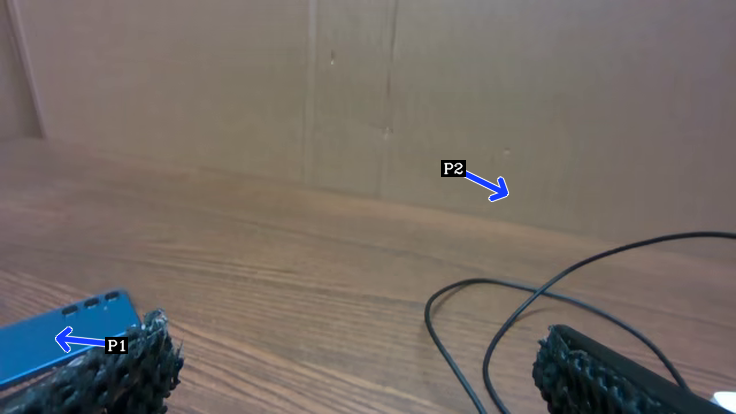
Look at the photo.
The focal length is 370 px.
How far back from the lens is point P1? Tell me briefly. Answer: In camera coordinates, point P1 has a depth of 12.7 inches.
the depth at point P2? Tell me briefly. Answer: From the viewpoint of this photo, point P2 is 23.2 inches away.
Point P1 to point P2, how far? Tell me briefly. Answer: From point P1 to point P2 it is 22.6 inches.
